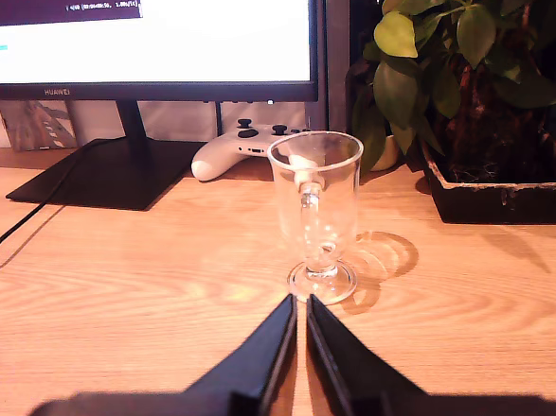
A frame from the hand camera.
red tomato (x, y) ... not in frame
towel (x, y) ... not in view
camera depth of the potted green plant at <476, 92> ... 404 millimeters
